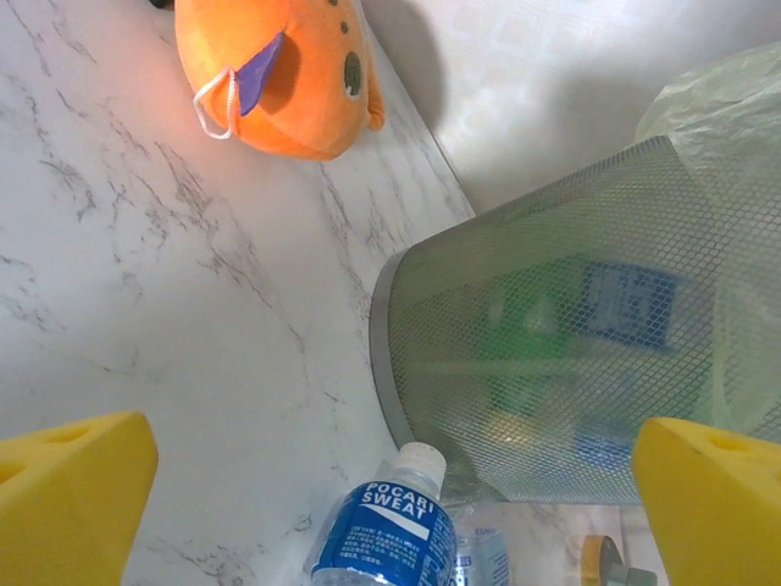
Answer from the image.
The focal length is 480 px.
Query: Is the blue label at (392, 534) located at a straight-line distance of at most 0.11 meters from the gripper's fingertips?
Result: no
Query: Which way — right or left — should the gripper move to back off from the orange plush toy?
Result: right
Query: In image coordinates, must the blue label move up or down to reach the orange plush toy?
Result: up
